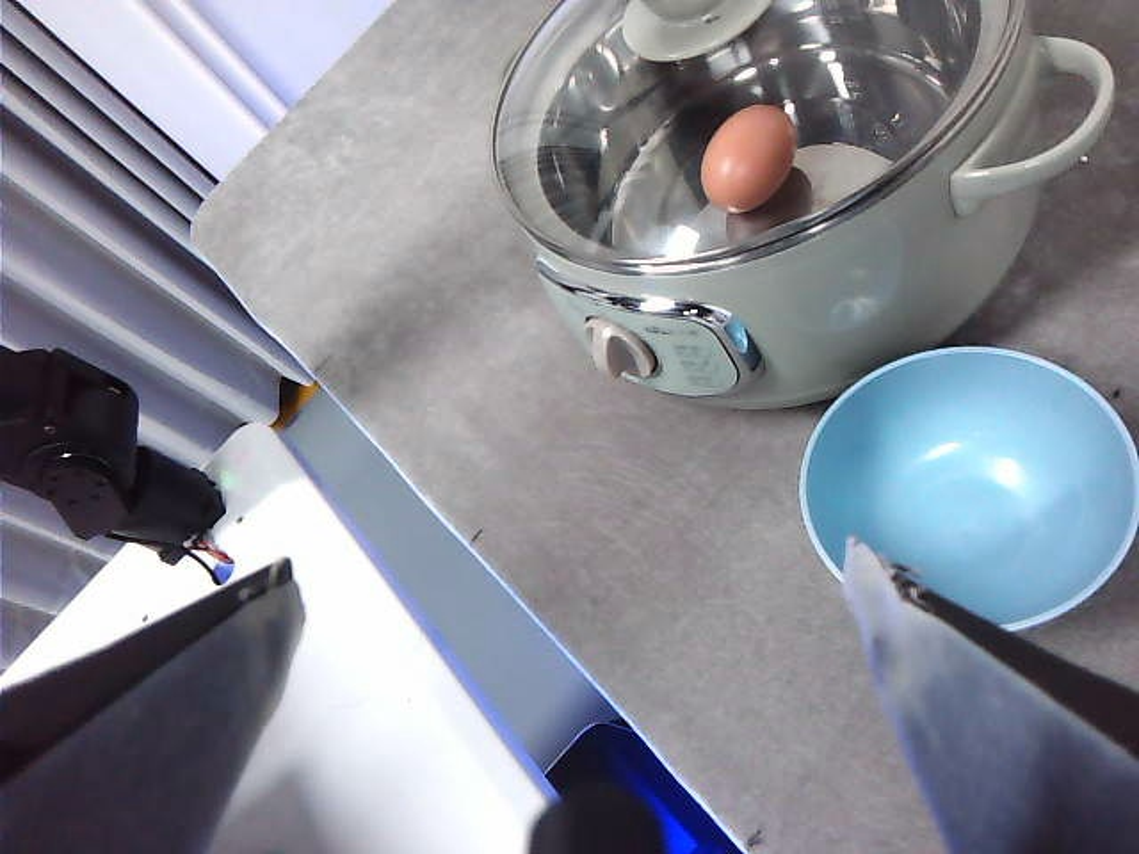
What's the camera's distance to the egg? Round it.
The distance between the lens and the egg is 16 inches.

